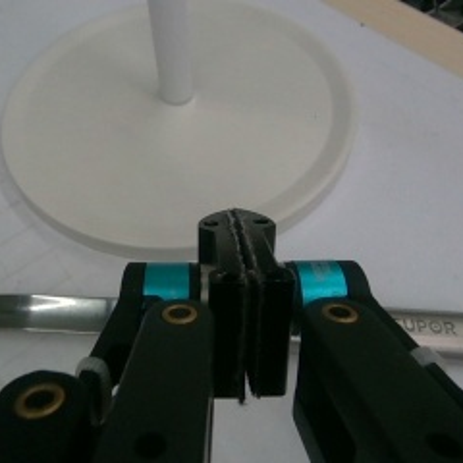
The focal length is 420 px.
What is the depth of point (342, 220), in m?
0.212
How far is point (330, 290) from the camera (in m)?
0.081
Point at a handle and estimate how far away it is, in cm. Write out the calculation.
Pixel: (33, 313)
Endpoints: (22, 329), (23, 296)
Size in the image = √((23 - 22)² + (329 - 296)²) = 33 px
Actual size ≈ 1.5 cm
Depth = focal length · actual size / size in the image = 420 · 1.5 / 33 = 19.1 cm
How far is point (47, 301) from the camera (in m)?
0.191
